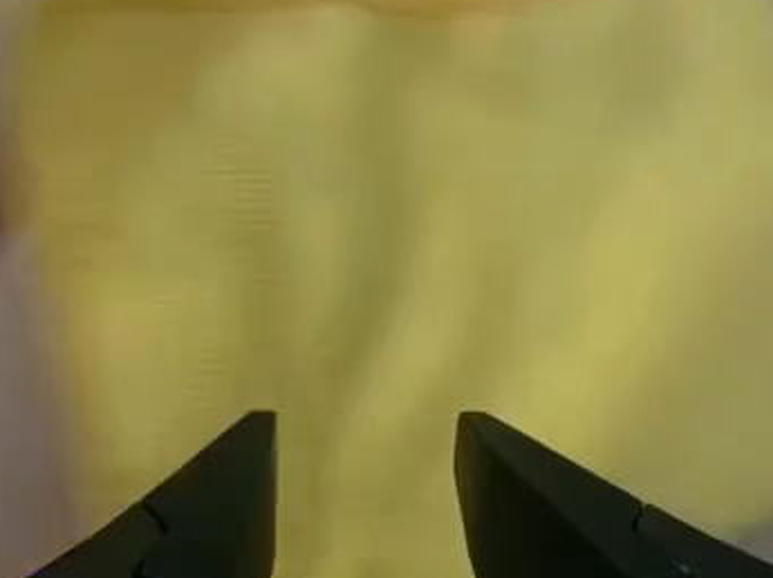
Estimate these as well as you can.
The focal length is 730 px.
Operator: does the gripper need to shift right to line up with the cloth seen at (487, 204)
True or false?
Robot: True.
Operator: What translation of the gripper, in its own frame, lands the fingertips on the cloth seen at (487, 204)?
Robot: Right 2.9 cm, up 2.4 cm and forward 6.8 cm.
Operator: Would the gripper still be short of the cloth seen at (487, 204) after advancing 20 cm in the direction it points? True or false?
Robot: False.
